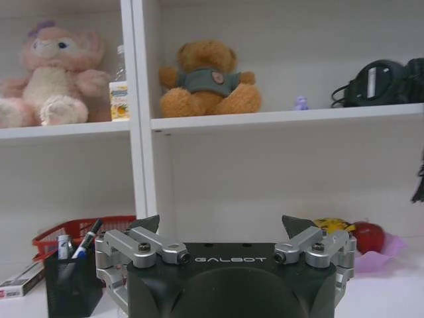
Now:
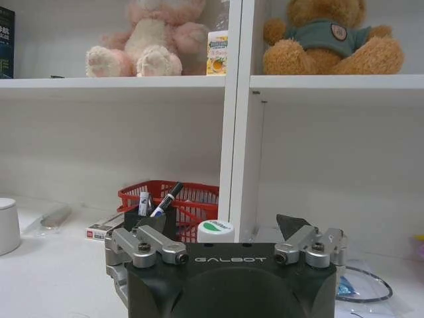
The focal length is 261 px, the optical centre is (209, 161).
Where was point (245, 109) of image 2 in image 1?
[150, 147]
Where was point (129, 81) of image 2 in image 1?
[34, 130]
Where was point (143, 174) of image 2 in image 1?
[58, 216]
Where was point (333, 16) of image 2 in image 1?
[212, 65]
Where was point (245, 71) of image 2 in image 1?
[145, 114]
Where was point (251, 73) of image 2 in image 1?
[151, 116]
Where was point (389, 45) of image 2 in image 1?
[250, 90]
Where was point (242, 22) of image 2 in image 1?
[138, 76]
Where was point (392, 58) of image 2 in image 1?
[254, 99]
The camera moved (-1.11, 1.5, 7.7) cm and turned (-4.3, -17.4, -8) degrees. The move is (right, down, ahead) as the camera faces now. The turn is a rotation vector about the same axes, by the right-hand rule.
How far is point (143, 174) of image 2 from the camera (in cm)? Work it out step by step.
Match in image 1: (58, 216)
Lens distortion: small
Without the rotation = (58, 216) rotated by (4.3, 17.4, 8) degrees = (147, 177)
Disparity in x = 147 − 143 = 4 px, too small to triangulate
Estimated depth ≈ 74.5 cm
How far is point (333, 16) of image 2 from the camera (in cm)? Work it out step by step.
Match in image 1: (212, 65)
Lens distortion: small
Without the rotation = (212, 65) rotated by (4.3, 17.4, 8) degrees = (312, 43)
Disparity in y = 43 − 16 = 27 px
Pixels from centre = 43 − 161 = -118 px
Depth = (focal length × move down − pixels from centre × move ahead) / disparity = (261 × 1.5 − (-118) × 7.7) / 27 = (391.5 − (-908.6)) / 27 = 1300.1 / 27 = 48.2 cm
